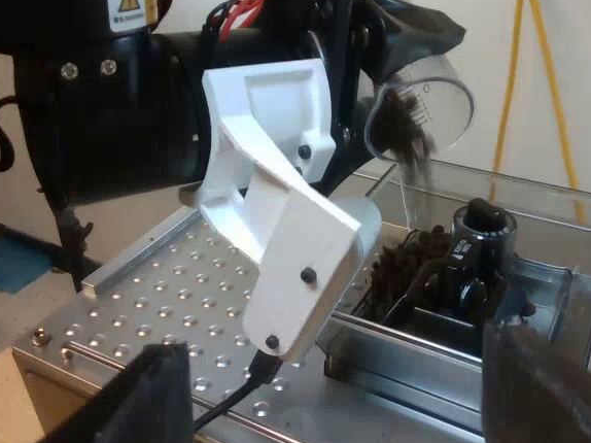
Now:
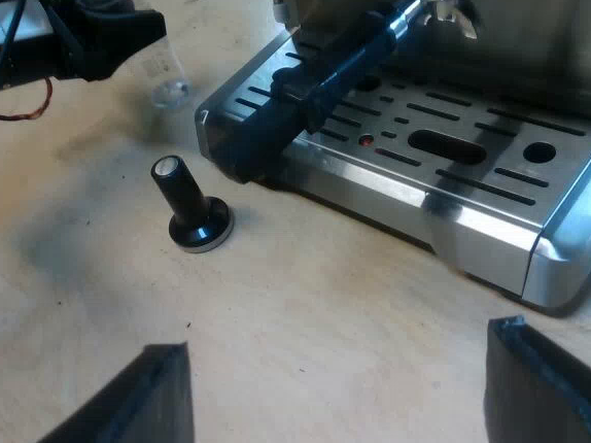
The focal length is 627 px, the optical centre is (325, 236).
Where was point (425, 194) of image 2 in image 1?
out of view
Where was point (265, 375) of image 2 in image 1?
out of view
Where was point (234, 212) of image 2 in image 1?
out of view
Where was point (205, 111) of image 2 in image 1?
out of view
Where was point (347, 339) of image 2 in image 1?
out of view
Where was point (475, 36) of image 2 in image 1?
out of view
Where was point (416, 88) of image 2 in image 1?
out of view
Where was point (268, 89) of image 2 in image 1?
out of view
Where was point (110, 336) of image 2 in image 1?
out of view
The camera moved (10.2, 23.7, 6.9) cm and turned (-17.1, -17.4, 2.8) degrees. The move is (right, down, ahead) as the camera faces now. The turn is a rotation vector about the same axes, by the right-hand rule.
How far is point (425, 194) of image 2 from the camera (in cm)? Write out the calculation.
In image 1: out of view, so can't triangulate
Depth by eye: about 39.6 cm
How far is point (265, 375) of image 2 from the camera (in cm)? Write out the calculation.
In image 1: out of view, so can't triangulate
Depth by eye: about 40.4 cm
